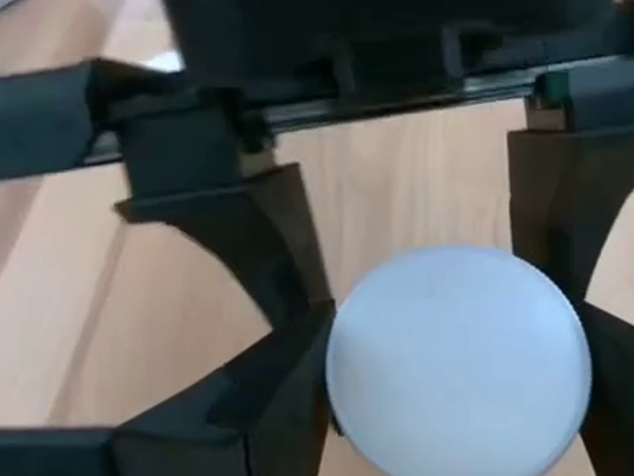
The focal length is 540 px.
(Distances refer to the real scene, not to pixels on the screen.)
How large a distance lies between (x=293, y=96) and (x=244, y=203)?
0.027 m

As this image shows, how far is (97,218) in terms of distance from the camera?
249 mm

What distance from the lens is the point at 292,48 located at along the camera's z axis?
0.201 ft

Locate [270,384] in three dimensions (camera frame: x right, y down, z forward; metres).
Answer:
(-0.006, 0.019, 0.071)

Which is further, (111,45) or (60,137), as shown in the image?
(111,45)

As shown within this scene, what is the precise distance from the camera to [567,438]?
79 mm

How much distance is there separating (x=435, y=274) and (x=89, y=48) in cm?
28.1

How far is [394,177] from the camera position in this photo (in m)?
0.243

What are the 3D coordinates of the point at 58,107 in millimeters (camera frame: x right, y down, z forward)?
(-48, -24, 106)

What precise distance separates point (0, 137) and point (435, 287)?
0.087 m

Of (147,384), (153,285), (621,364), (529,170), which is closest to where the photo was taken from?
(621,364)

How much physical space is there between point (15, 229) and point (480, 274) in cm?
22.2

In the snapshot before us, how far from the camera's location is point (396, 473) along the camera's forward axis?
8.2 centimetres

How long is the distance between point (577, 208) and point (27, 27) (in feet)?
1.075

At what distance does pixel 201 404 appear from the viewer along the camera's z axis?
6.6 centimetres

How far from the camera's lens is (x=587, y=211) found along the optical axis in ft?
0.362

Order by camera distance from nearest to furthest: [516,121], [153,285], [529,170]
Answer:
[529,170], [153,285], [516,121]

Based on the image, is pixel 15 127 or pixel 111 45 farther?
pixel 111 45

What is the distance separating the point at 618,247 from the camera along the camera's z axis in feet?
0.692

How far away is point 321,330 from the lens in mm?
91

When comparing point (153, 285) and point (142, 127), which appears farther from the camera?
point (153, 285)

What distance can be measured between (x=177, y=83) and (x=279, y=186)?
33 mm

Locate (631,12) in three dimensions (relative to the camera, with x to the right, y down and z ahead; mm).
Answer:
(69, -50, 108)
